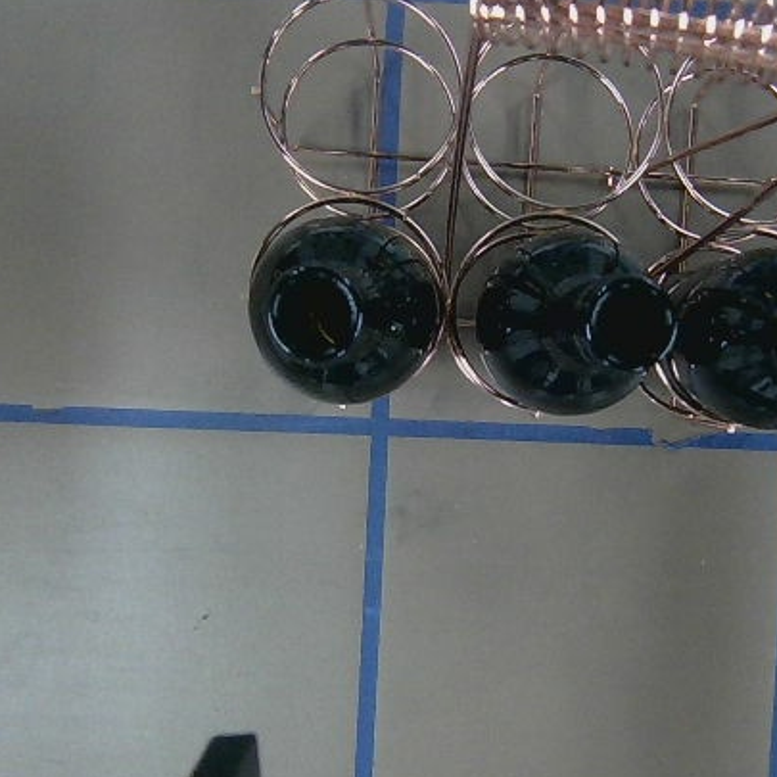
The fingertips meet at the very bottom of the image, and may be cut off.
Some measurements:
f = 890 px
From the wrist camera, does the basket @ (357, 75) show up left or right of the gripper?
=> The answer is left.
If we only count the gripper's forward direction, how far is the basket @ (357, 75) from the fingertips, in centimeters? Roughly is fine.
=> The basket @ (357, 75) is 35 centimeters ahead.
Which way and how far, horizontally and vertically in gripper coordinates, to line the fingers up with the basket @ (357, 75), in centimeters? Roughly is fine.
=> Shift 7 centimeters to the left and 22 centimeters up.
